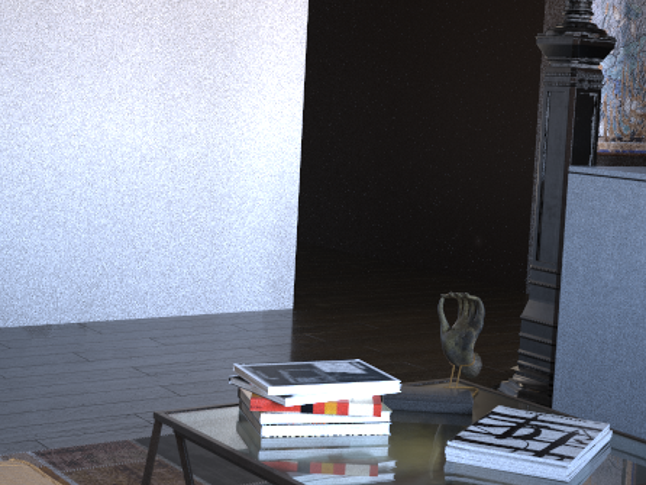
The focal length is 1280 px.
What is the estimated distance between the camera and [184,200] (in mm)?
5698

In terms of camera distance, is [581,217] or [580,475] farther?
[581,217]

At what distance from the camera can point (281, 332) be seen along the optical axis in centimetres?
550

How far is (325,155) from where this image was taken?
27.9 feet

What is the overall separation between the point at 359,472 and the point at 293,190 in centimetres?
392

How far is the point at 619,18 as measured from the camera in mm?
7019

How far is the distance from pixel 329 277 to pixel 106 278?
190 centimetres

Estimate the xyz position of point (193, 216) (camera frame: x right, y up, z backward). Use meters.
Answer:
(-0.58, 0.12, -5.73)

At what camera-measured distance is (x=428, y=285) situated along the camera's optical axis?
703 cm

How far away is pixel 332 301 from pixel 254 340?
112cm

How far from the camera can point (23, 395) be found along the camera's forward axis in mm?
4193

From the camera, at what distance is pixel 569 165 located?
430cm

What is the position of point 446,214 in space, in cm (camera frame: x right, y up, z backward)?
(72, 16, -748)

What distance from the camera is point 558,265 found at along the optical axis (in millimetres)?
4341

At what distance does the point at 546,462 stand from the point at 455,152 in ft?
17.5

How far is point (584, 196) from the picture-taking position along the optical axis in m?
3.99

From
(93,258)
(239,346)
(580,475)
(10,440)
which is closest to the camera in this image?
(580,475)

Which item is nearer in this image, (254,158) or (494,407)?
(494,407)

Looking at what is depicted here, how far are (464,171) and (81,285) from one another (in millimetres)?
2683

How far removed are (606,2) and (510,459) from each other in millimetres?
5184

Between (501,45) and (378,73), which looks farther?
(378,73)

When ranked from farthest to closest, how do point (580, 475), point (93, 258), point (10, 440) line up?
point (93, 258), point (10, 440), point (580, 475)

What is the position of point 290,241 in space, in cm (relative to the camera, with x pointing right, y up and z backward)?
(-15, 1, -604)
